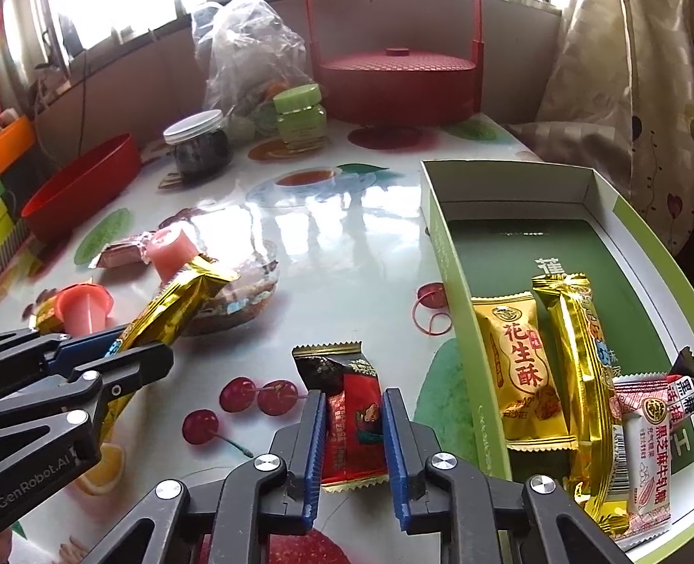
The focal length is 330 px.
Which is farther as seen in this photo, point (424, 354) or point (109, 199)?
point (109, 199)

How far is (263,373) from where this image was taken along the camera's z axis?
0.489 feet

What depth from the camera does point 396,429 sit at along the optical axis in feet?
0.294

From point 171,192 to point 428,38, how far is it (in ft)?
1.587

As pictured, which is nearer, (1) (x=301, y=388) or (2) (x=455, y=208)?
(1) (x=301, y=388)

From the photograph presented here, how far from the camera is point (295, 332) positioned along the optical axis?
0.538ft

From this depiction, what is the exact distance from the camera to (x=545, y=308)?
0.150 meters

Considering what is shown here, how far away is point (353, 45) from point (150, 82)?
36.7cm

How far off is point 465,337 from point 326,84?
0.368 m

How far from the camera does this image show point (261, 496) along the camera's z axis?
6.4 centimetres

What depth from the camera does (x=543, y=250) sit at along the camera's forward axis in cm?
18.2

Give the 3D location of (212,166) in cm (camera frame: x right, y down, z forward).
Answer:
(-14.6, -12.9, 32.0)

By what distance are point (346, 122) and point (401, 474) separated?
15.66 inches

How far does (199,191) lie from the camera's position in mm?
293

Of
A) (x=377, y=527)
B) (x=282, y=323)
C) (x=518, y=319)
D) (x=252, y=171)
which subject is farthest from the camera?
(x=252, y=171)

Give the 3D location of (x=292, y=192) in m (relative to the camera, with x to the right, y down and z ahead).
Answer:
(-0.045, -0.074, 0.261)

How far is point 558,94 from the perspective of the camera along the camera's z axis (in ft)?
1.492

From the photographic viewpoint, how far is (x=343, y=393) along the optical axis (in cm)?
11.5

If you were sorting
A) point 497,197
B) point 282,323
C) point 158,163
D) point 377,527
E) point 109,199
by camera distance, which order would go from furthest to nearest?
point 158,163 → point 109,199 → point 497,197 → point 282,323 → point 377,527

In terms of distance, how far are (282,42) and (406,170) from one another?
257 mm

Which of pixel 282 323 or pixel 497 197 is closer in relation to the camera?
pixel 282 323

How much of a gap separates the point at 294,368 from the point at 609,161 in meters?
0.570

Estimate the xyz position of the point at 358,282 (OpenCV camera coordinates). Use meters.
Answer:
(0.007, 0.000, 0.183)
